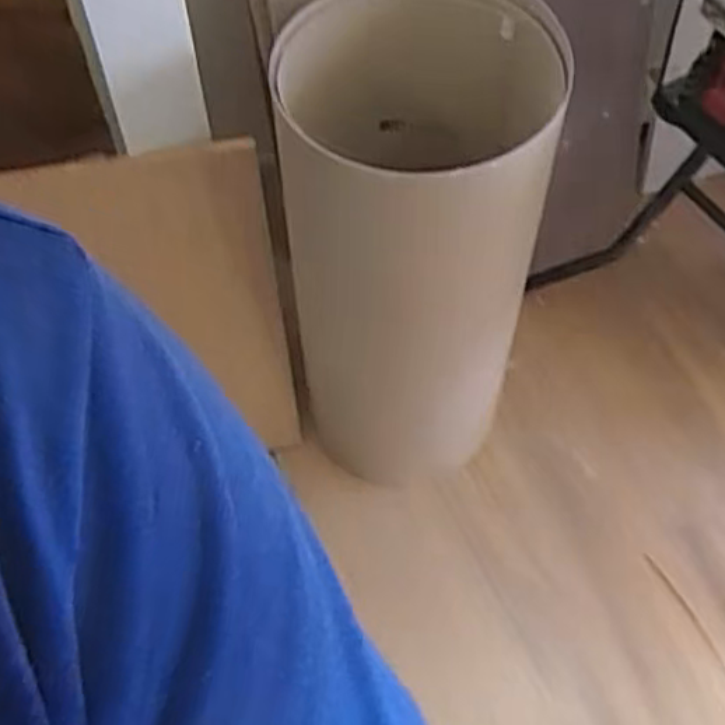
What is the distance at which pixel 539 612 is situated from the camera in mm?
1579

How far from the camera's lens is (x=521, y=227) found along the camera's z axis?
126.5 cm

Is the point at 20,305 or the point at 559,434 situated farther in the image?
the point at 559,434

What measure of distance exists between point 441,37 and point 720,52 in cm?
39.1

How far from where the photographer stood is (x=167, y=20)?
1028mm

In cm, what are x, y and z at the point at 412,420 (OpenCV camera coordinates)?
(8.8, 9.9, 161.2)

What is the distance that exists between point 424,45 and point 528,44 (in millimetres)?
134

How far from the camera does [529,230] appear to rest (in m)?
1.256

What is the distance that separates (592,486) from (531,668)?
12.83 inches

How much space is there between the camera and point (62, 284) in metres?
0.185

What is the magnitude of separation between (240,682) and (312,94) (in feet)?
3.975

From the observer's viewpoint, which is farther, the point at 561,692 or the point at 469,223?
the point at 561,692

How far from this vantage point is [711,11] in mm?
1026

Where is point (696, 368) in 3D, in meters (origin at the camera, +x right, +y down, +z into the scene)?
(0.627, 0.012, 1.704)

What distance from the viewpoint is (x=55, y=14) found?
1.500 m

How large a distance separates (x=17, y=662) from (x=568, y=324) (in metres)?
1.651

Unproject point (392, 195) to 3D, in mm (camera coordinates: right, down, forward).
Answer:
(43, -234, 1286)

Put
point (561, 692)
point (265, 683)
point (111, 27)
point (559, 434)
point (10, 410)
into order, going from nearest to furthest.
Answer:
point (10, 410) → point (265, 683) → point (111, 27) → point (561, 692) → point (559, 434)

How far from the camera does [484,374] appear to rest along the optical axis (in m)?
1.517

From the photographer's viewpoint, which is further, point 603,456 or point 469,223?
point 603,456

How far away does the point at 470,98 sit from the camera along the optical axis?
123.3cm

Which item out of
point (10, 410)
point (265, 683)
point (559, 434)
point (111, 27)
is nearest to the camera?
point (10, 410)

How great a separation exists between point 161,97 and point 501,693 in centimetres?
105.3
